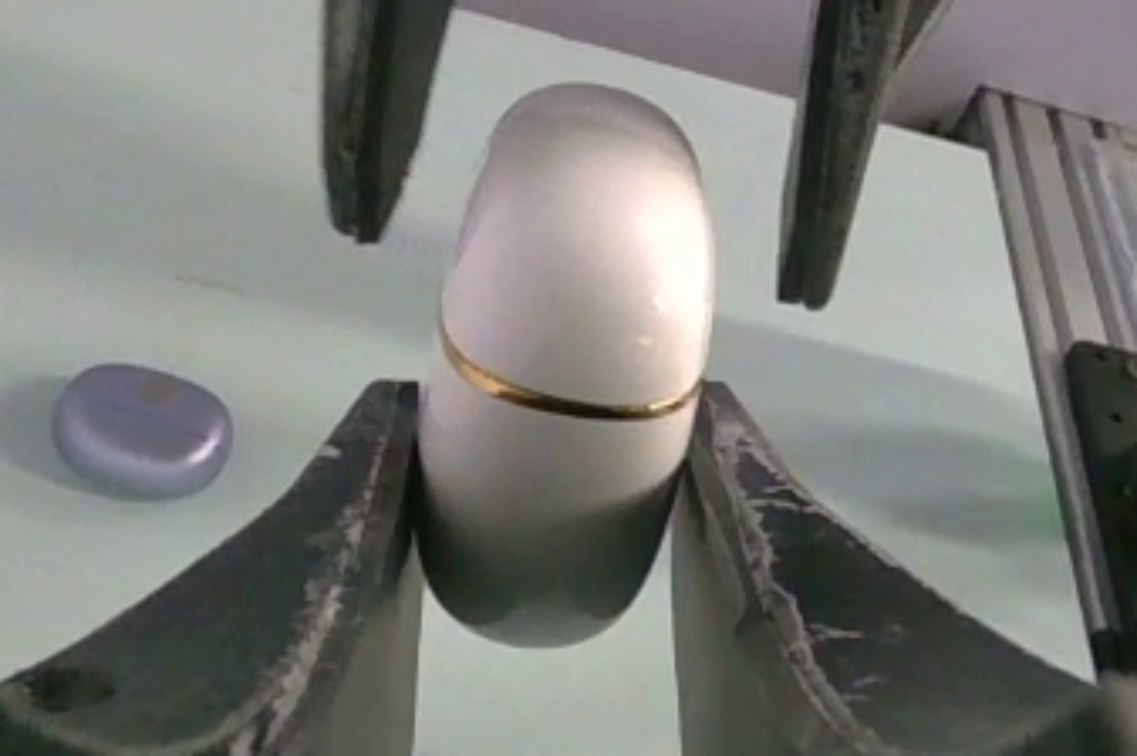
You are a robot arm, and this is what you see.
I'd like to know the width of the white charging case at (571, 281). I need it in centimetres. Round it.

2 cm

